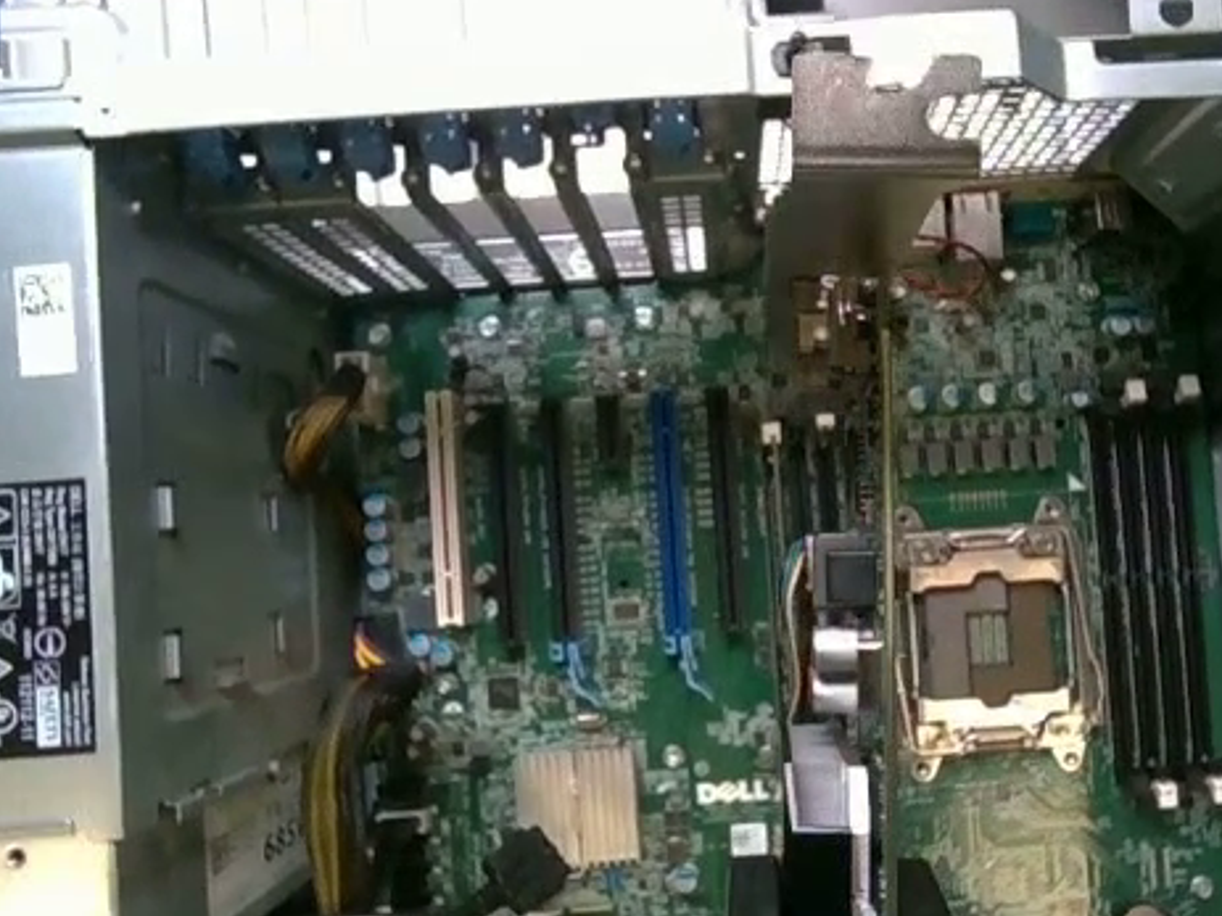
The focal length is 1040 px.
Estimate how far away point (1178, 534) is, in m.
0.39
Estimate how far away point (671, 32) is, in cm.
24.4
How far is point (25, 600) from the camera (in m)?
0.24
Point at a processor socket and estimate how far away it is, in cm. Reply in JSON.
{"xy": [998, 666], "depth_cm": 38.8}
